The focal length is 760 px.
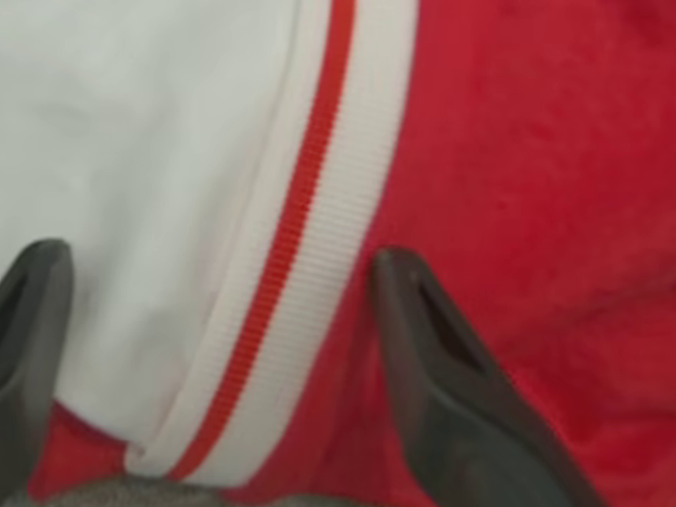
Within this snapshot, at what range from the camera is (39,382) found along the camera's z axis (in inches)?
3.36

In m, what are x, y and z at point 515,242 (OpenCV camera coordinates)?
(0.026, -0.002, 0.120)

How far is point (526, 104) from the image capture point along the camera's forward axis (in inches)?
4.76

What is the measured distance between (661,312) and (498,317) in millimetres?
27

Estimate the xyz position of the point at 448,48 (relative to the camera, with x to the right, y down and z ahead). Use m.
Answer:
(0.016, -0.031, 0.118)

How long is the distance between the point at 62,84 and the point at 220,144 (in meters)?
0.026

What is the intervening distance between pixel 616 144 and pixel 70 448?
3.65 inches

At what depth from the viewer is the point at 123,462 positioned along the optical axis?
0.104 metres

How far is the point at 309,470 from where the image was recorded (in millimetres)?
110

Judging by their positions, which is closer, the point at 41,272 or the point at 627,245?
the point at 41,272

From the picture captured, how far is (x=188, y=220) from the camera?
0.106 m

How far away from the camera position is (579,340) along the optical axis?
0.126 m

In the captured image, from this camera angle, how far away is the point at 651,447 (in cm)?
13.1

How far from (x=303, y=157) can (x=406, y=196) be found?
0.053 feet

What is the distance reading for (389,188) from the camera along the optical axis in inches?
4.43

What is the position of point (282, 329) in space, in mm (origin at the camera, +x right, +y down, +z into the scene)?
(-8, 11, 106)

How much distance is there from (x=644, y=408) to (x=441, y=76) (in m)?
0.060

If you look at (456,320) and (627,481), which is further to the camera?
(627,481)

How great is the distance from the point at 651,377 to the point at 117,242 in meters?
0.084

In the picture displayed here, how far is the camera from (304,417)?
0.360 ft
